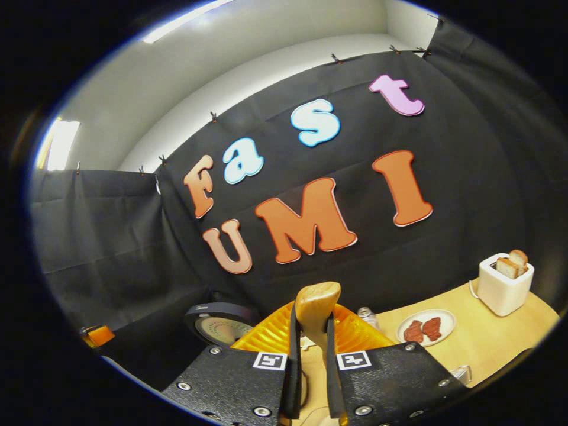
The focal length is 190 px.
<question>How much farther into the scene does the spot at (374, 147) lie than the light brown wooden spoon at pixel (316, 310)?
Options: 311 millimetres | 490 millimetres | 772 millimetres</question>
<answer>490 millimetres</answer>
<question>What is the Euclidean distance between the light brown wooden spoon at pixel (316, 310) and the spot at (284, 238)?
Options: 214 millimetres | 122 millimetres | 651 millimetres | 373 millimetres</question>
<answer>651 millimetres</answer>
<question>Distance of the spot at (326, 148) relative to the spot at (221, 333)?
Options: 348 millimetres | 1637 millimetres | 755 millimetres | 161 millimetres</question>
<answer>755 millimetres</answer>
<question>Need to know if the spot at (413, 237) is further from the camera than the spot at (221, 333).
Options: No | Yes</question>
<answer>Yes</answer>
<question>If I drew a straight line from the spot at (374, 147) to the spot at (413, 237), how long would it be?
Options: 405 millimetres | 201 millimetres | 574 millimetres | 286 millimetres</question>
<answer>405 millimetres</answer>
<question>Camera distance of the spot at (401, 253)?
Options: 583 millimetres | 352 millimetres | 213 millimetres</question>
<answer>583 millimetres</answer>
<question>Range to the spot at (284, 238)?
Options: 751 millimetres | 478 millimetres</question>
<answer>751 millimetres</answer>
